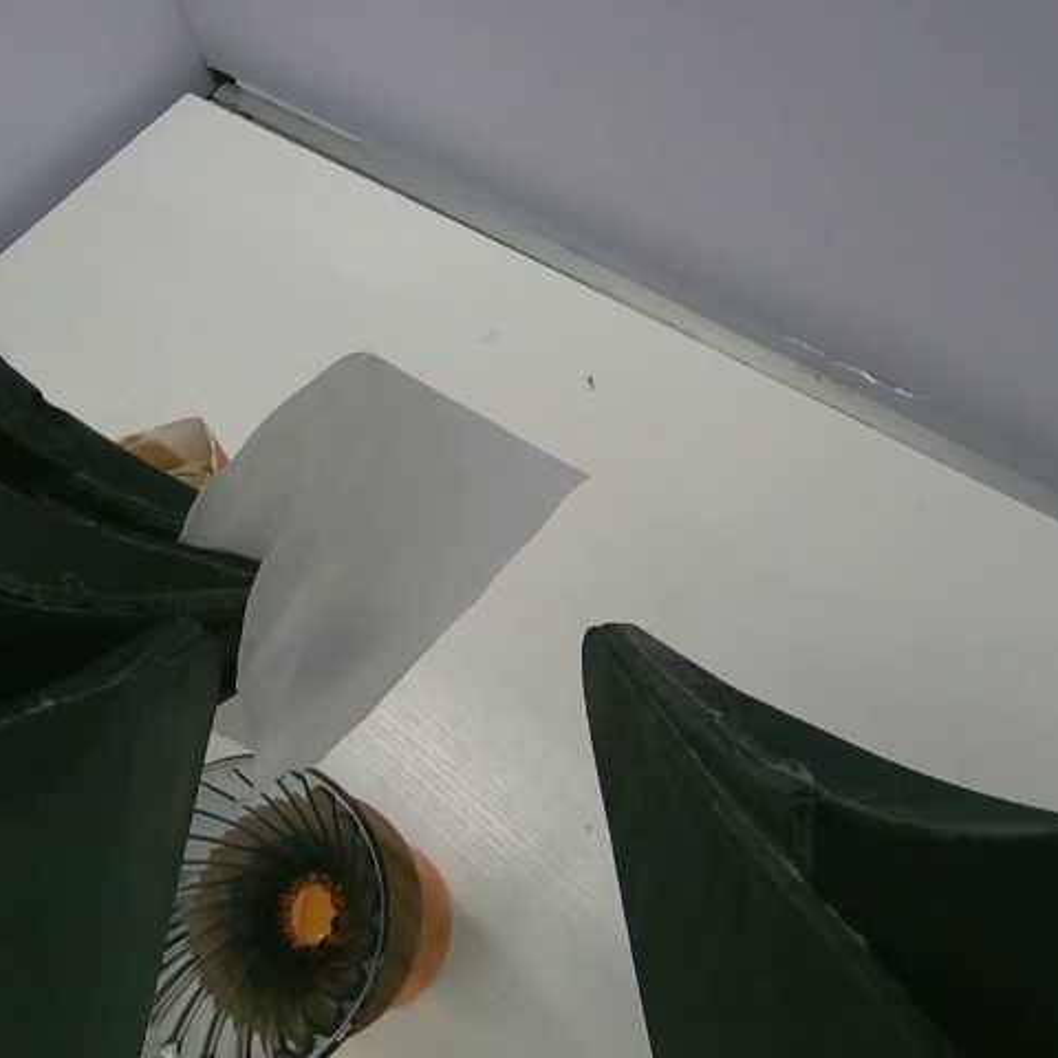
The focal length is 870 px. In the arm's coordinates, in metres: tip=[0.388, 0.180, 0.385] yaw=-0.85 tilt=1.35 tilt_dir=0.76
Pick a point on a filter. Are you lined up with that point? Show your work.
Filter: at (314, 924)
Going straight down, the gripper lands at: (524, 862)
Error right in the image ≈ -0.084 m
Error up in the image ≈ -0.037 m
Image right, in the arm's axes = (cos(yaw), sin(yaw)) = (cos(-0.85), sin(-0.85)) = (0.660, -0.751)
Image up, in the arm's axes = (-sin(yaw), cos(yaw)) = (0.751, 0.660)
Move = error right * image right + error up * image up = -0.084 * (0.660, -0.751) + (-0.037) * (0.751, 0.660) = (-0.083, 0.039) m
New position = tip + move = (0.388, 0.180) + (-0.083, 0.039) = (0.305, 0.219) m
Length of the move = sqrt((-0.083)^2 + 0.039^2) = 0.092 m
Lined up (within 0.02 m)? 0.092 >= 0.02, so no
